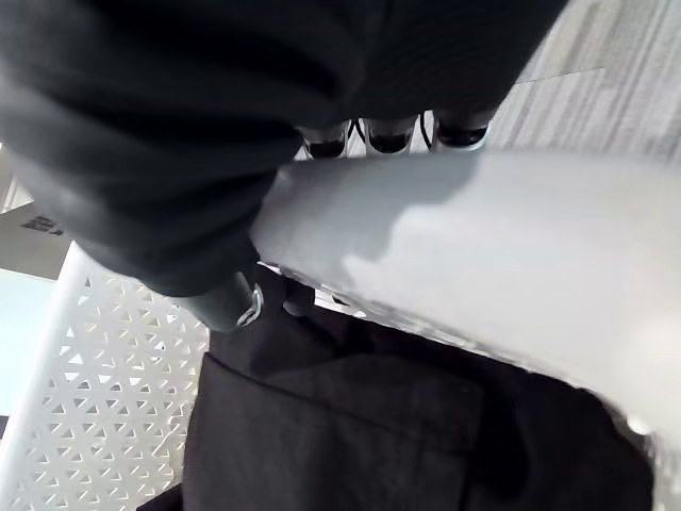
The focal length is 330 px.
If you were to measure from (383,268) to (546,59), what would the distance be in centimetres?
71.3

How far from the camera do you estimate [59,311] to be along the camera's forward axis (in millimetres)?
128

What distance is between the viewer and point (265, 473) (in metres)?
0.119

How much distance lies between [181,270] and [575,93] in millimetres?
670

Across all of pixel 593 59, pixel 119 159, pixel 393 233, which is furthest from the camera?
pixel 593 59

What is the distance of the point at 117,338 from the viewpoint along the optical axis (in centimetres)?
14.4

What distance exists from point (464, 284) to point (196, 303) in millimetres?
66

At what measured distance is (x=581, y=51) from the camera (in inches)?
20.54

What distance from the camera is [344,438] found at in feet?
0.370

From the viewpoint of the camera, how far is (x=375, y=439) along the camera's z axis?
0.110 metres

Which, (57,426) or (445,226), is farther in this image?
(57,426)

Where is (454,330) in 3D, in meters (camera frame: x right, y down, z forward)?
(0.027, 0.012, 0.070)

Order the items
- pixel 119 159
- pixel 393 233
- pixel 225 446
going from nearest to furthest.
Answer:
pixel 119 159 → pixel 393 233 → pixel 225 446

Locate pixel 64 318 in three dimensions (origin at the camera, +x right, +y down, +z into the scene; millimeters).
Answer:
(-100, 18, 129)

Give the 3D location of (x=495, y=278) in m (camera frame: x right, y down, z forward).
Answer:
(0.031, 0.001, 0.062)

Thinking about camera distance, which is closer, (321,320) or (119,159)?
(119,159)

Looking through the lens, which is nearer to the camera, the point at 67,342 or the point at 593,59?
the point at 67,342

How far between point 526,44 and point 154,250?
75 millimetres

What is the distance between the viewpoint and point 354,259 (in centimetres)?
7.6

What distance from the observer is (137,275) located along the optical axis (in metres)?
0.069

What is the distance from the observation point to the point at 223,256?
0.076m

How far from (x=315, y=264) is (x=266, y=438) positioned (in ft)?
0.246
